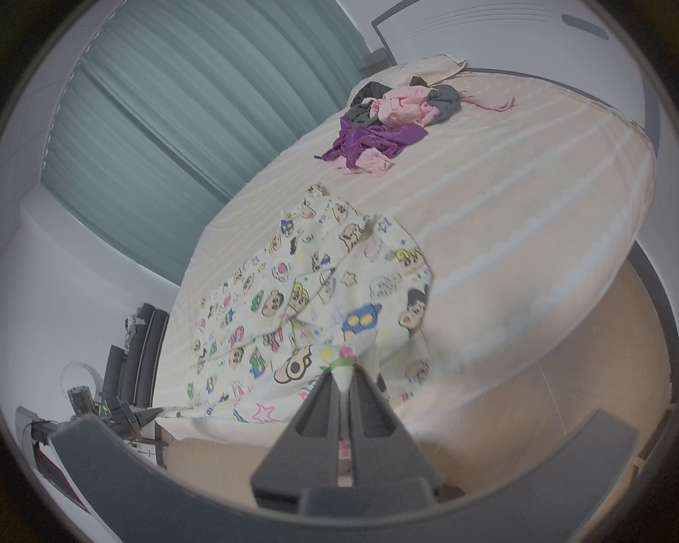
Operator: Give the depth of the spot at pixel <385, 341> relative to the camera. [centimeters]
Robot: I'd estimate 18 cm.
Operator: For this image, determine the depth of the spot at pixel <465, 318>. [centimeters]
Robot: The spot at pixel <465, 318> sits about 16 cm away.
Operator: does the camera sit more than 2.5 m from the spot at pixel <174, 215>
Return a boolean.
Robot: false
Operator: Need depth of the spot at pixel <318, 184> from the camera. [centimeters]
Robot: Depth: 41 cm.
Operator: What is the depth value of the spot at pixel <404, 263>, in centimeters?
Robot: The camera is 22 cm from the spot at pixel <404, 263>.
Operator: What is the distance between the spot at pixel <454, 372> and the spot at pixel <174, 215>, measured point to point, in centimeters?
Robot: Straight line: 225 cm.
